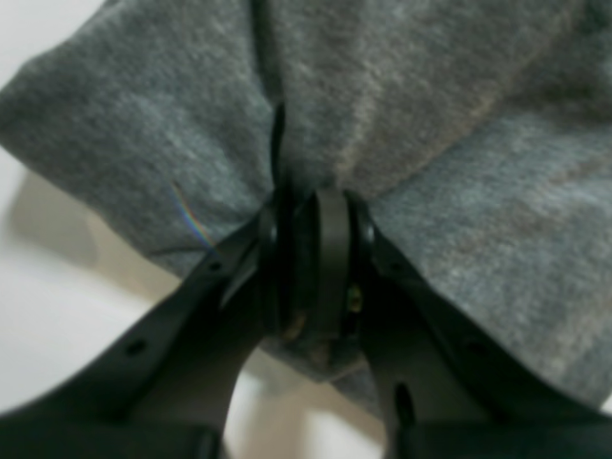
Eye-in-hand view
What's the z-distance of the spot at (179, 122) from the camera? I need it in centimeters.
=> 9.6 cm
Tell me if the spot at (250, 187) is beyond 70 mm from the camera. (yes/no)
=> Yes
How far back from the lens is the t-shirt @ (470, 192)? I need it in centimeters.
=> 11.2 cm
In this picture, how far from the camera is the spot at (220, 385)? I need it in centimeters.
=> 7.6 cm
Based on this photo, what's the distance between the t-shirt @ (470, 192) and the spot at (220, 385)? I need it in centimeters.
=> 9.3 cm
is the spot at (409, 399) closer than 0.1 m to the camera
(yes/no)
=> Yes
